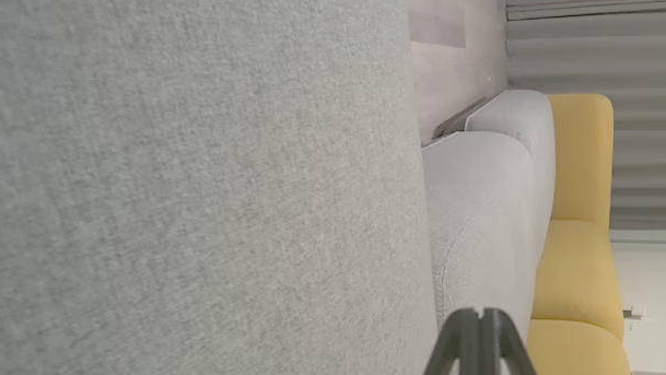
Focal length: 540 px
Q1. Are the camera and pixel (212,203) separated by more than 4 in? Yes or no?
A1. Yes.

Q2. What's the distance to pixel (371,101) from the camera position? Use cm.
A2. 28.6 cm.

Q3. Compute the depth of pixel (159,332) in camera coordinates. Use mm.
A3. 150 mm.

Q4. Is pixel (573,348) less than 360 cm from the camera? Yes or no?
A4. Yes.

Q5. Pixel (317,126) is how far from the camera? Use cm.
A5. 23.0 cm.

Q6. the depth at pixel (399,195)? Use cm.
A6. 32.3 cm.

